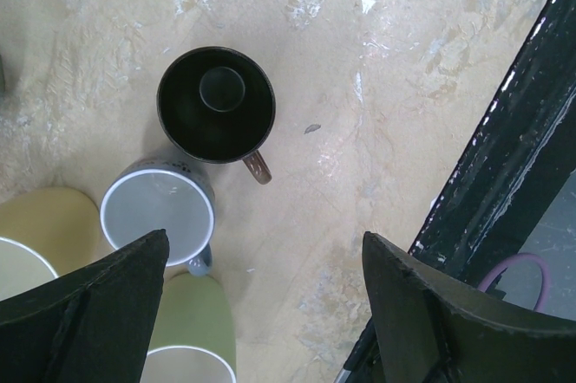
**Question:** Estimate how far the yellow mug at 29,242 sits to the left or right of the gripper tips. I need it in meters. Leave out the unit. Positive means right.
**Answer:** -0.141

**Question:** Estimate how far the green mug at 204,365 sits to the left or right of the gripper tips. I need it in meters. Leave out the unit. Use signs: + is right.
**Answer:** -0.059

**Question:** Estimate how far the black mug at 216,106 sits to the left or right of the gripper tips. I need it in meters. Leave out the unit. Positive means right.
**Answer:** -0.045

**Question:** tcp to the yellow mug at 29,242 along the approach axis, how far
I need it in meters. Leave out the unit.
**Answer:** 0.036

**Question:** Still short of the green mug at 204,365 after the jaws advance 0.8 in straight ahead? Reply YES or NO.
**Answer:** NO.

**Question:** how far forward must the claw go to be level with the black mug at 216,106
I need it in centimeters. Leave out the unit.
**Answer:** 15.5

